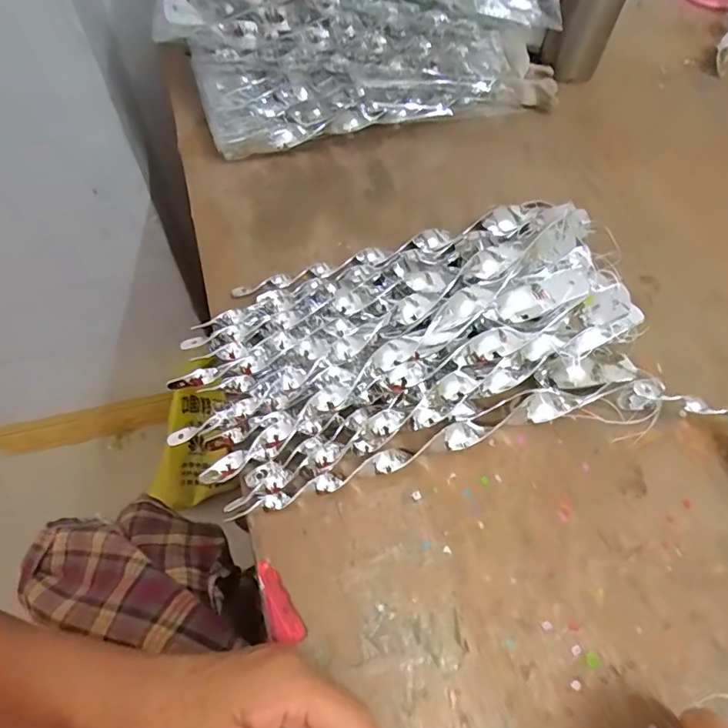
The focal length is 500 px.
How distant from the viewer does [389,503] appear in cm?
32.5

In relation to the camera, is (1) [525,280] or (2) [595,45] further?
(2) [595,45]

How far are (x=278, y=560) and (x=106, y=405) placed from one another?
0.81m

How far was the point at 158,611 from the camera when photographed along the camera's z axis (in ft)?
1.15

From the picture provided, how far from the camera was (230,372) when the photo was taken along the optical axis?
13.38 inches

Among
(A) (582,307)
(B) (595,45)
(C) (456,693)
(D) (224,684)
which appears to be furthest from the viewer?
(B) (595,45)

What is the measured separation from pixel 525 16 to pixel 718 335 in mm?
311

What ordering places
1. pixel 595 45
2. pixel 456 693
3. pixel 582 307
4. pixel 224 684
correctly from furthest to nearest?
pixel 595 45 → pixel 582 307 → pixel 456 693 → pixel 224 684

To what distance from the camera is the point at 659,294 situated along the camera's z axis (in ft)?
1.42

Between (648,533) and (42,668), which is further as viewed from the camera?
(648,533)

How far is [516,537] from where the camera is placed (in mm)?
320

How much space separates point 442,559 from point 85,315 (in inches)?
27.29

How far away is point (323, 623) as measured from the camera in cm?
28.7

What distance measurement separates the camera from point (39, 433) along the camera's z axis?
1004 millimetres

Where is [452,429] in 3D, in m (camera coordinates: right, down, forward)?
(0.059, 0.043, 0.336)

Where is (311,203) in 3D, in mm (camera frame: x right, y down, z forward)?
(-49, -148, 464)

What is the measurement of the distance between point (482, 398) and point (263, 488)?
156 mm

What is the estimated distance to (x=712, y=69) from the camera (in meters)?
0.62

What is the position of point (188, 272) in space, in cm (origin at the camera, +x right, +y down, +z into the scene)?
(-25.3, -13.2, 72.3)

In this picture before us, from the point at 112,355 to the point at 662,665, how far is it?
2.791ft

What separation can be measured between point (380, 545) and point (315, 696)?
0.10 meters

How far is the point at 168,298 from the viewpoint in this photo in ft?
2.51

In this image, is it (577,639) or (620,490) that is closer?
(577,639)
